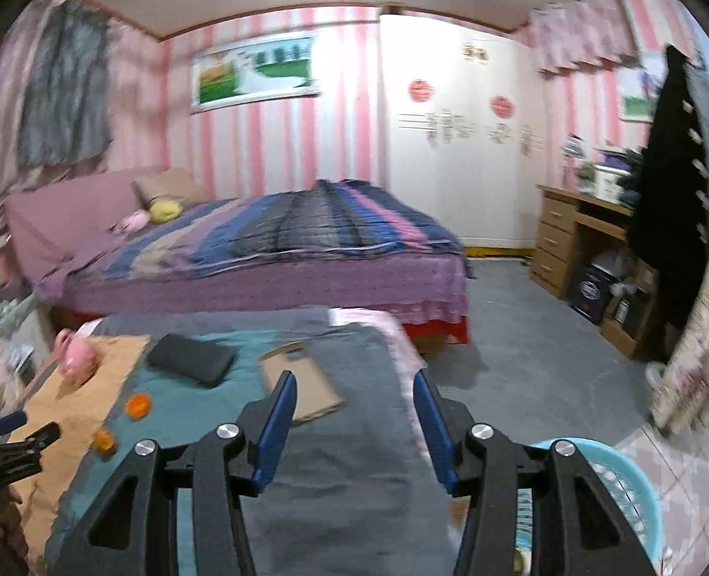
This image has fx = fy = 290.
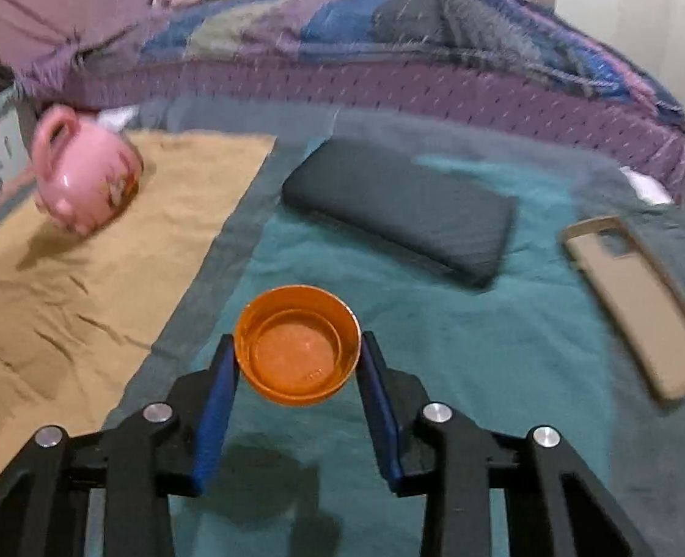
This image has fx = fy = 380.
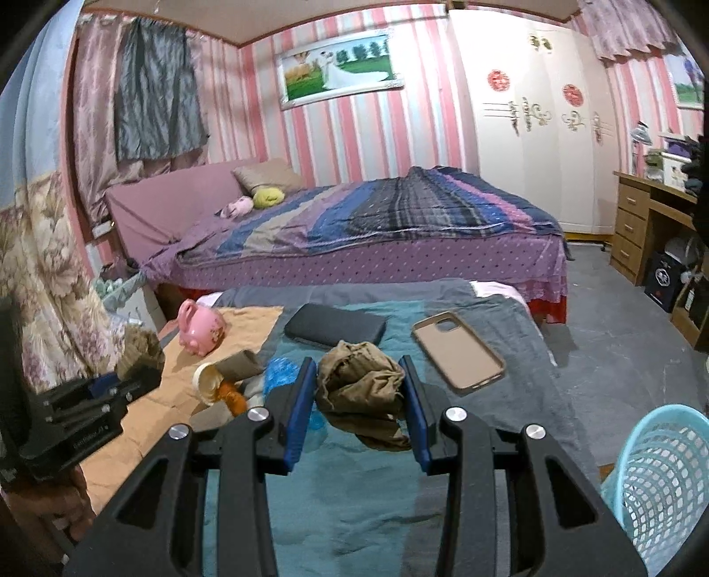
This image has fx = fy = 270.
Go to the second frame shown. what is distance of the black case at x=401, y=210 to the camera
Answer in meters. 0.23
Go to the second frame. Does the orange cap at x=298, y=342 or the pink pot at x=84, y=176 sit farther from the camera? pink pot
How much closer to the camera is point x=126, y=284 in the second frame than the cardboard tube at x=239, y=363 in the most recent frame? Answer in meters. 0.11
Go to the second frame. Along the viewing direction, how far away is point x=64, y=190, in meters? 0.20
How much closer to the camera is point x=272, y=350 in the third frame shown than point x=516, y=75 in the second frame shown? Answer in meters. 0.21
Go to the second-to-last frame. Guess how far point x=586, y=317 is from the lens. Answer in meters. 0.19
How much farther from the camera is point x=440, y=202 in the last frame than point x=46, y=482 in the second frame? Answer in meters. 1.03
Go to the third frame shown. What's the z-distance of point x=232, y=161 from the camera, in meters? 2.34
